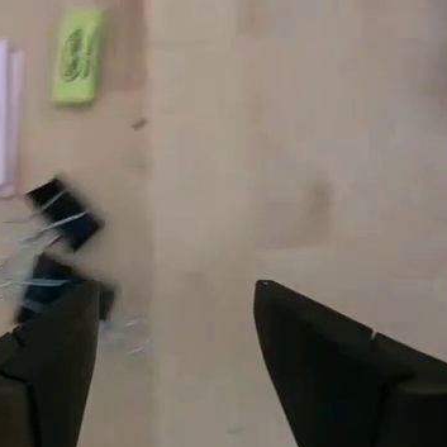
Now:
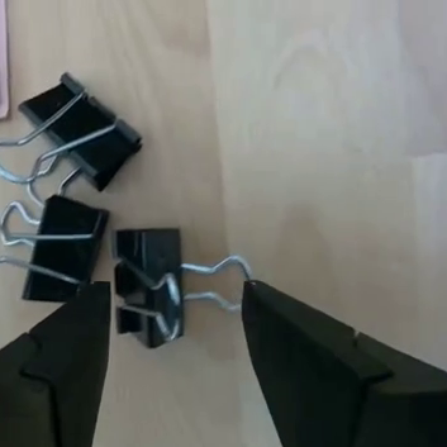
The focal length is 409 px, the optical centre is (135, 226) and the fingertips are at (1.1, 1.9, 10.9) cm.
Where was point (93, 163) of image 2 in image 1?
[70, 236]
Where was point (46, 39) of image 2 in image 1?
[45, 149]
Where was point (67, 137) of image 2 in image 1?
[56, 217]
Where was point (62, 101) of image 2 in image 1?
[53, 193]
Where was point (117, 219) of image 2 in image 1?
[81, 273]
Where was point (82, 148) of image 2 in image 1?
[64, 225]
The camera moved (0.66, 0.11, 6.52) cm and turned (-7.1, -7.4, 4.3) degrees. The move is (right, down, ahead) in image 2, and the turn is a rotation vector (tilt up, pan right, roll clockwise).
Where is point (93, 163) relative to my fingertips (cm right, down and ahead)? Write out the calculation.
In image 1: (70, 236)
Lens distortion: small
Corrected for the turn = (70, 236) rotated by (7.1, 7.4, -4.3) degrees = (122, 188)
Disparity in x = 122 - 93 = 29 px
Pixels from centre = 122 - 135 = -13 px
Depth = (focal length * move right - pixels from centre * move ahead) / disparity = (409 * 0.66 - (-13) * 6.52) / 29 = (269.94 - (-84.76)) / 29 = 354.7 / 29 = 12.2 cm
Right of the camera = (x - centre x) * depth / focal length = (93 - 135) * 12.2 / 409 = -1.3 cm
Down from the camera = (y - centre y) * depth / focal length = (163 - 226) * 12.2 / 409 = -1.9 cm
Offset = (right, down, depth) - fingertips = (-1.3, -1.9, 12.2) - (1.1, 1.9, 10.9) = (-2.4, -3.8, 1.3) cm
Would closing now pinch that exact spot? no
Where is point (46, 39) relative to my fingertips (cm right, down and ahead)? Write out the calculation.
In image 1: (45, 149)
Lens distortion: small
Corrected for the turn = (45, 149) rotated by (7.1, 7.4, -4.3) degrees = (90, 102)
Disparity in y = 102 - 39 = 63 px
Pixels from centre = 102 - 226 = -124 px
Depth = (focal length * move down - pixels from centre * move ahead) / disparity = (409 * 0.11 - (-124) * 6.52) / 63 = (44.99 - (-808.48)) / 63 = 853.47 / 63 = 13.5 cm
Right of the camera = (x - centre x) * depth / focal length = (46 - 135) * 13.5 / 409 = -2.9 cm
Down from the camera = (y - centre y) * depth / focal length = (39 - 226) * 13.5 / 409 = -6.2 cm
Offset = (right, down, depth) - fingertips = (-2.9, -6.2, 13.5) - (1.1, 1.9, 10.9) = (-4.0, -8.1, 2.6) cm
Would closing now pinch that exact spot? no
